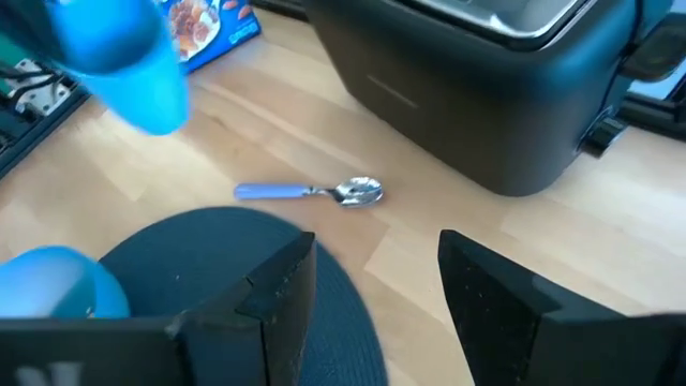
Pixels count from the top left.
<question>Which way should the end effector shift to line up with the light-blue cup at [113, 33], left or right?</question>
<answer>That's left.</answer>
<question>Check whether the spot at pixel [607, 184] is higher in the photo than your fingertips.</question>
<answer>Yes.</answer>
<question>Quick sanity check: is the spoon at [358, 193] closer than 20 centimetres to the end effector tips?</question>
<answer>no</answer>
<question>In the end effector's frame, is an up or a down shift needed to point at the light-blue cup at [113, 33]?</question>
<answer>It's up in the gripper's frame.</answer>
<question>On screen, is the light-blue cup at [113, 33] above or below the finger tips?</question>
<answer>The light-blue cup at [113, 33] appears above the finger tips in the photo.</answer>
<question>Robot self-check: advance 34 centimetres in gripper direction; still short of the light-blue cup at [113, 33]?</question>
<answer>no</answer>
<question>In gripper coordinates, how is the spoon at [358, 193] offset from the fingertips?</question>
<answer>It's 0.5 centimetres to the right, 6.7 centimetres down and 22.6 centimetres forward in the gripper's frame.</answer>
